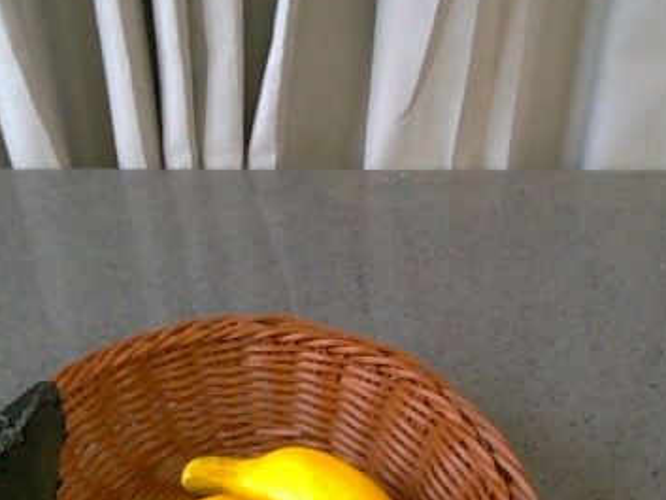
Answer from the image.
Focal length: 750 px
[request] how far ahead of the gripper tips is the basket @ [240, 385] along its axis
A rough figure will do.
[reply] In the pointing direction, the distance still to close between the jaws and the basket @ [240, 385] is 213 mm.
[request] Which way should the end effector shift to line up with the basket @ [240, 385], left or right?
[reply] To line up with the basket @ [240, 385], the gripper must shift left.
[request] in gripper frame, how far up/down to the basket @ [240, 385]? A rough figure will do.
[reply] The gripper's vertical error to the basket @ [240, 385], expressed in its own frame, is 183 mm down.
